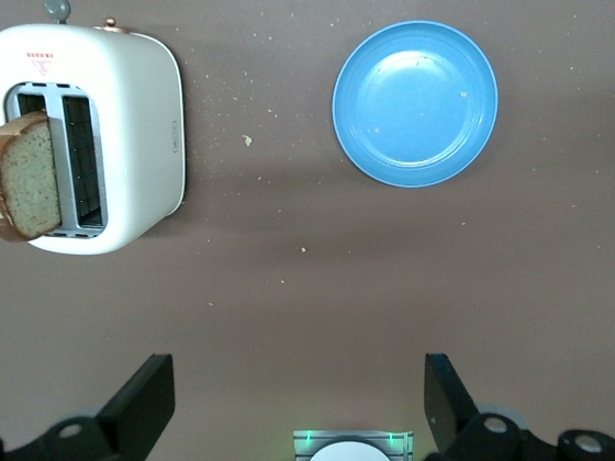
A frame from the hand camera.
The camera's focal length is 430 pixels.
Question: Splitting the photo into two halves along a vertical line through the gripper, is the toaster missing from the left or right part?
Answer: Right.

Question: Suppose the planner mirrors the frame horizontally. Which side, left or right, holds the toaster?
Answer: Right.

